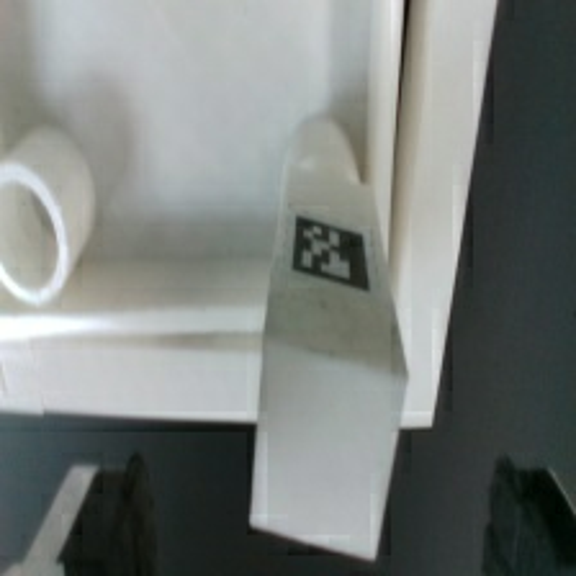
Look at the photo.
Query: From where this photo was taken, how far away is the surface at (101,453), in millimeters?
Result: About 224 millimeters from the camera.
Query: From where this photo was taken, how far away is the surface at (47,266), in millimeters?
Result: About 174 millimeters from the camera.
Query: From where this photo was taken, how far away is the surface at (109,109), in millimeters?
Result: About 173 millimeters from the camera.
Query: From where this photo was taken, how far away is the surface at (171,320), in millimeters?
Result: About 171 millimeters from the camera.
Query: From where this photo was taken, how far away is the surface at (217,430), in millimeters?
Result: About 219 millimeters from the camera.
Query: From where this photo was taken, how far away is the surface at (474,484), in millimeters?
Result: About 228 millimeters from the camera.
